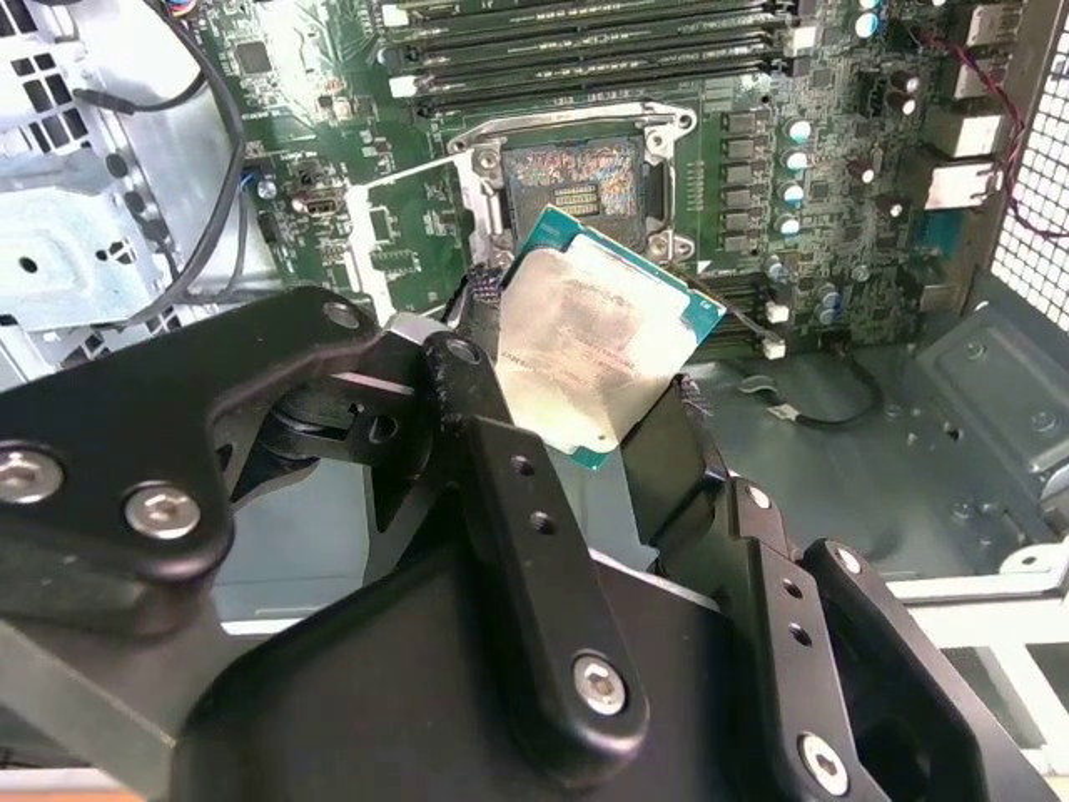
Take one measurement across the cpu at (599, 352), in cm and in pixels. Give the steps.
Real size: about 4.2 cm
Endpoints: (502, 292), (664, 392)
Size in pixels = sqrt((664 - 502)^2 + (392 - 292)^2) = 190 px
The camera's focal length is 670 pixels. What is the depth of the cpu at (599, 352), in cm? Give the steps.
Depth = focal length * real size / size in pixels = 670 * 4.2 / 190 = 14.8 cm
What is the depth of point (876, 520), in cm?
24.7
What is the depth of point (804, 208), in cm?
28.9
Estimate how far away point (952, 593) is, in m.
0.211
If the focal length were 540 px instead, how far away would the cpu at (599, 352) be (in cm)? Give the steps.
Depth = focal length * real size / size in pixels = 540 * 4.2 / 190 = 11.9 cm
